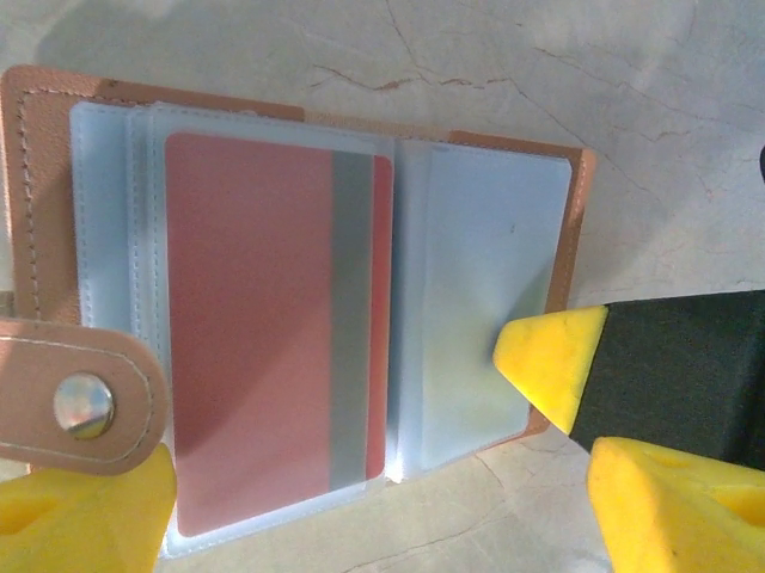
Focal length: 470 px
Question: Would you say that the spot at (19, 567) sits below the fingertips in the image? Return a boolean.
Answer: True

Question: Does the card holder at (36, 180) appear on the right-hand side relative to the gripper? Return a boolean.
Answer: False

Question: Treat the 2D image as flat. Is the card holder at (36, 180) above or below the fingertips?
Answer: Above

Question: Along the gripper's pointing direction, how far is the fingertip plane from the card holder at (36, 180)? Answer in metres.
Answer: Approx. 0.019 m

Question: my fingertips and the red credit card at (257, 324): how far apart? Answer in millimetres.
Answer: Approx. 39 mm

